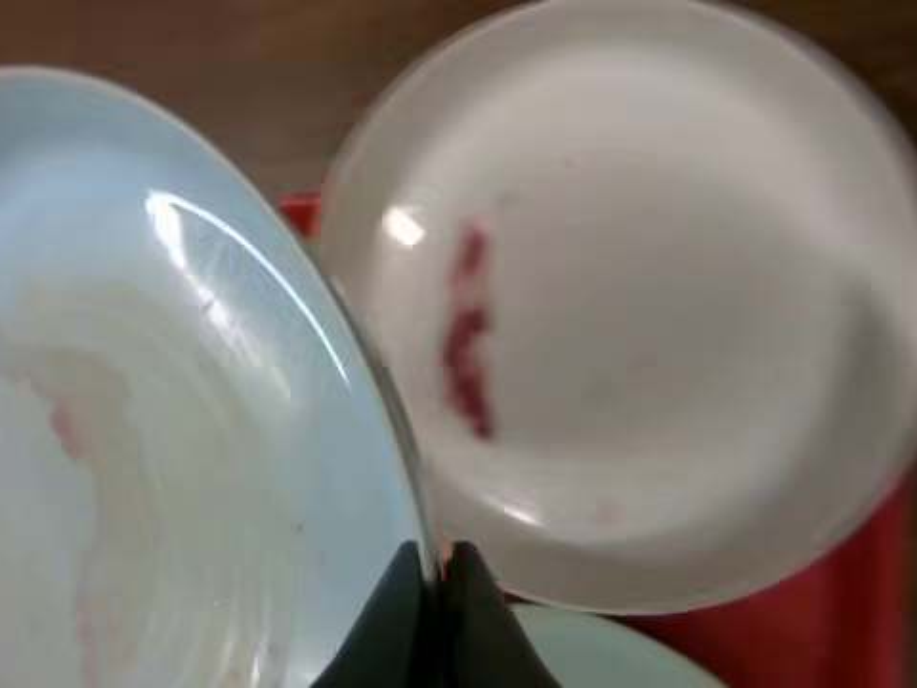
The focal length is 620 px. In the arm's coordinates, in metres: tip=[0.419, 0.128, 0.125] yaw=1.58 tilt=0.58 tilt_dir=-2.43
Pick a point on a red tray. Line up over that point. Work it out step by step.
Red tray: at (810, 633)
Where the gripper would land: (582, 445)
Offset right in the picture ≈ 0.069 m
Offset up in the picture ≈ -0.054 m
Picture right, in the arm's axes = (cos(yaw), sin(yaw)) = (cos(1.58), sin(1.58)) = (-0.009, 1.000)
Picture up, in the arm's axes = (-sin(yaw), cos(yaw)) = (-1.000, -0.009)
Move = offset right × picture right + offset up × picture up = 0.069 × (-0.009, 1.000) + (-0.054) × (-1.000, -0.009) = (0.053, 0.069) m
Target = tip + move = (0.419, 0.128) + (0.053, 0.069) = (0.472, 0.197) m
Distance to move = √(0.053² + 0.069²) = 0.087 m
Lined up before moving (within 0.02 m)? 0.087 ≥ 0.02, so no
